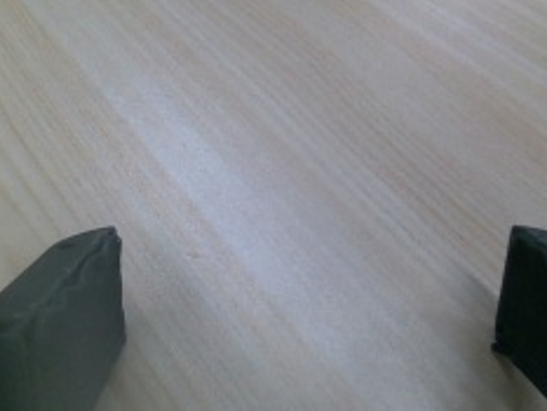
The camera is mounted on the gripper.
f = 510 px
How big is the depth gap between the spot at <498, 66> and the spot at <174, 233>? [inches] -> 1.1 inches
depth check: the spot at <174, 409> beyond the spot at <430, 146>? Yes or no? -> No
The spot at <174, 409> from the spot at <489, 219>, distance? [inches] -> 3.2 inches
distance from the spot at <498, 66> to the spot at <430, 146>? [inches] -> 1.4 inches
What's the camera's distance to the spot at <489, 219>? [inches] -> 4.7 inches
